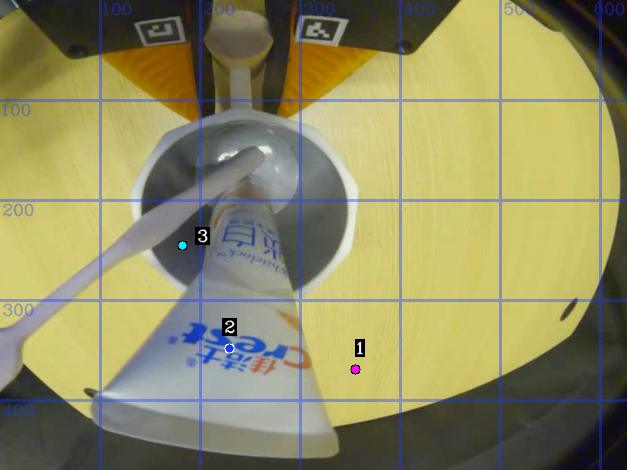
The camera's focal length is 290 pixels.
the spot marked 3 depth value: 12.5cm
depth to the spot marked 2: 5.8cm
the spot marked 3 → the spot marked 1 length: 31.2cm
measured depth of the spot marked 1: 33.5cm
